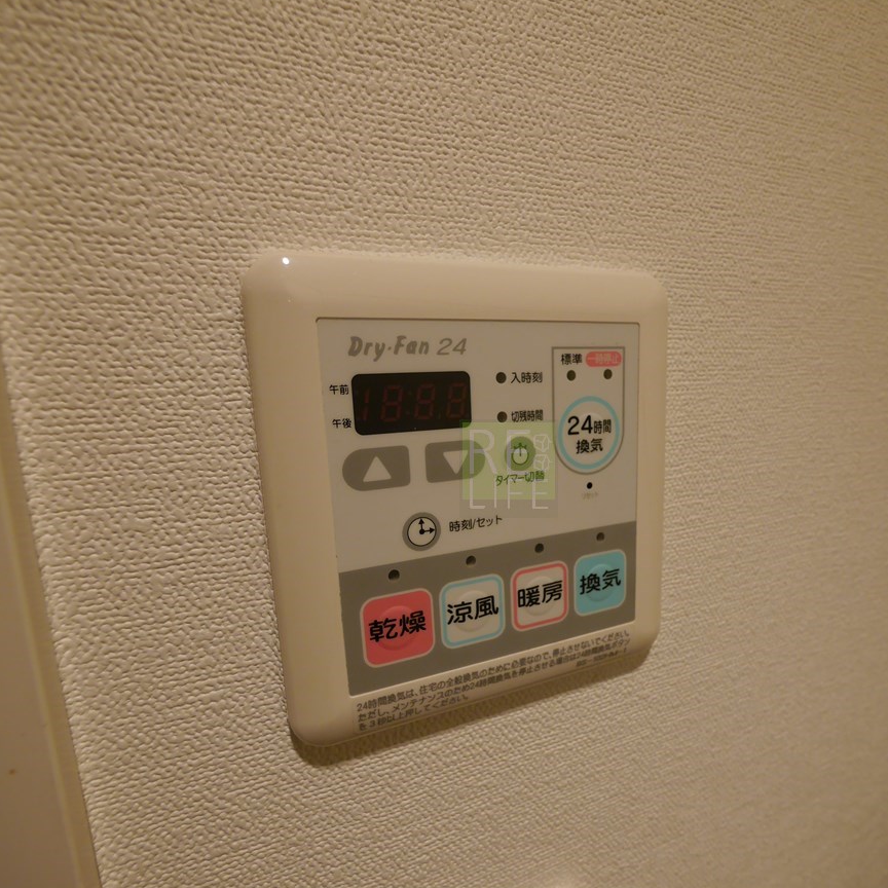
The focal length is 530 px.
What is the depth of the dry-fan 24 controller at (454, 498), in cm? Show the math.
Endpoints: (343, 254), (343, 743)
Actual span ≈ 13.6 cm
Apparent span = 743 − 254 = 489 px
Depth = focal length × actual span / apparent span = 530 × 13.6 / 489 = 14.7 cm
